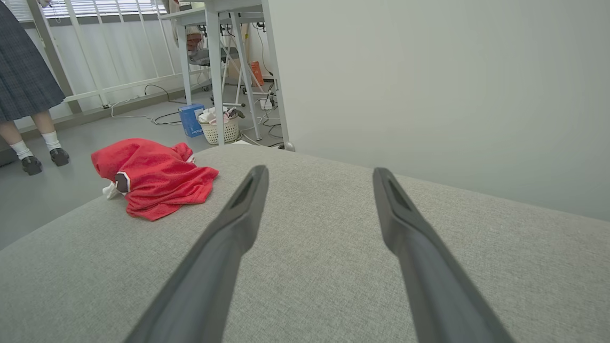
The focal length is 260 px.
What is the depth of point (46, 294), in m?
0.28
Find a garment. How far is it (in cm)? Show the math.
Position in the image: (154, 177)
Edge pixels: (145, 139), (172, 213)
Size in pixels = sqrt((172 - 145)^2 + (213 - 139)^2) = 79 px
True size ≈ 11.9 cm
Distance = focal length * true size / size in pixels = 260 * 11.9 / 79 = 39.2 cm
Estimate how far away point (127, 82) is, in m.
2.78
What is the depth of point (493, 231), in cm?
29.0
